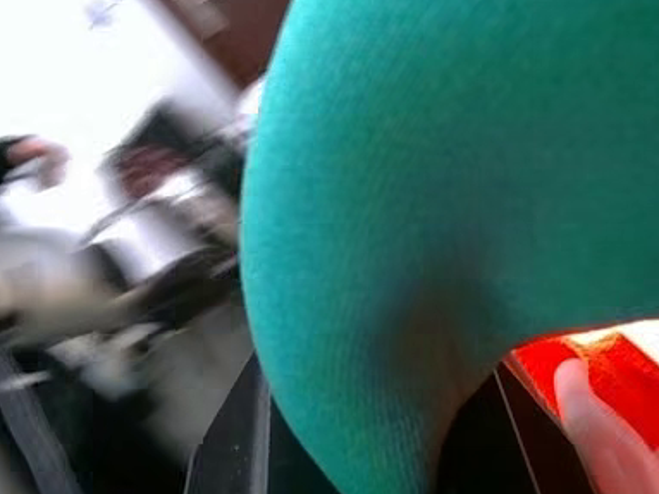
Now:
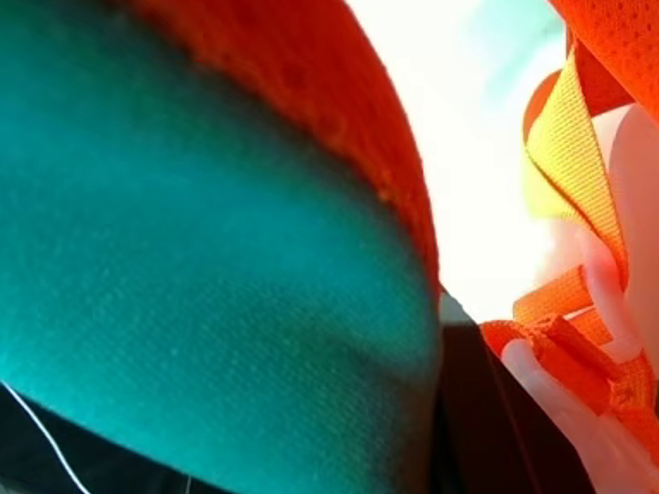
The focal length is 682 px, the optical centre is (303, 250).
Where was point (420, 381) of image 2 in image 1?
on the gripper
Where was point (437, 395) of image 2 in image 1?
on the gripper
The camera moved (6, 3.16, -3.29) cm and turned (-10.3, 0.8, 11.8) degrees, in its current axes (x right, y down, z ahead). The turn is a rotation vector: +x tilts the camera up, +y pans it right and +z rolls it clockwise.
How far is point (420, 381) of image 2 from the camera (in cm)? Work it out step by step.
Match in image 1: it moves with the camera, so can't triangulate
Depth ≈ 6.1 cm
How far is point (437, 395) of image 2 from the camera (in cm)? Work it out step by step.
Match in image 1: it moves with the camera, so can't triangulate
Depth ≈ 6.6 cm
